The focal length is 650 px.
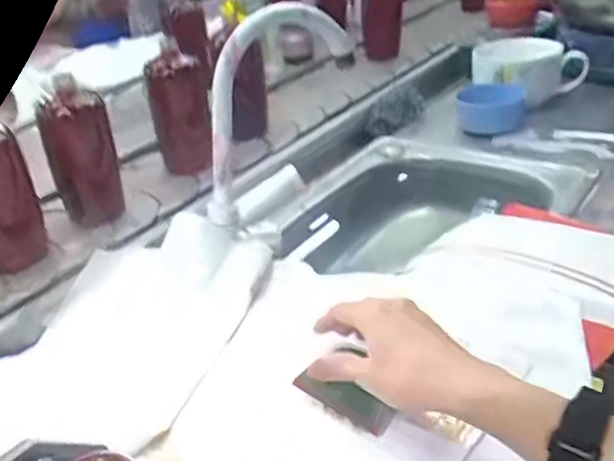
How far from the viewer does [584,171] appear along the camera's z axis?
34.95 inches

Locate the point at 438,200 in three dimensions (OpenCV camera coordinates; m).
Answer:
(0.209, -0.049, 1.037)

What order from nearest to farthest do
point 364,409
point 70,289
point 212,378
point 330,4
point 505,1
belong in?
point 364,409, point 212,378, point 70,289, point 505,1, point 330,4

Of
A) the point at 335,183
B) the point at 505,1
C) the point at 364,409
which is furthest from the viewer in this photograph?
the point at 505,1

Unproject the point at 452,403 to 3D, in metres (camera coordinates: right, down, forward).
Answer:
(0.095, 0.112, 0.422)

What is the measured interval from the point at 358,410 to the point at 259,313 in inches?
7.15

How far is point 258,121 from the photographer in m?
1.04

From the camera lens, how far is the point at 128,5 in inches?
62.49

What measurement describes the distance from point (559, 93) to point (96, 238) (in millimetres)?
917

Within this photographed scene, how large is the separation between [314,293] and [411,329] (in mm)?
215

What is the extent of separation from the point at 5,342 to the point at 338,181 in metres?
0.51

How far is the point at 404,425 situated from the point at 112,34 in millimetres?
1462

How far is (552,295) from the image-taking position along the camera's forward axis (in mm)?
628

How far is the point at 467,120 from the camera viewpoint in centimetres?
117.9

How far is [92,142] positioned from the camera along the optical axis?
816 mm

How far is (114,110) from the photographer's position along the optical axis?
127.9 cm

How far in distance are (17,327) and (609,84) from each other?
1096 mm

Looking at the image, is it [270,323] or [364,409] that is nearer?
[364,409]

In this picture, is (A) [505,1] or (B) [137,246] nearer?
(B) [137,246]

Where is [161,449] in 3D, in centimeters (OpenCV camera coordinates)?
(-11.7, 17.6, 52.3)

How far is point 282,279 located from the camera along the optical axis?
0.71m

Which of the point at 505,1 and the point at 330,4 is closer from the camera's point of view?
the point at 505,1

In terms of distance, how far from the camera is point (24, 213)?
2.490 ft
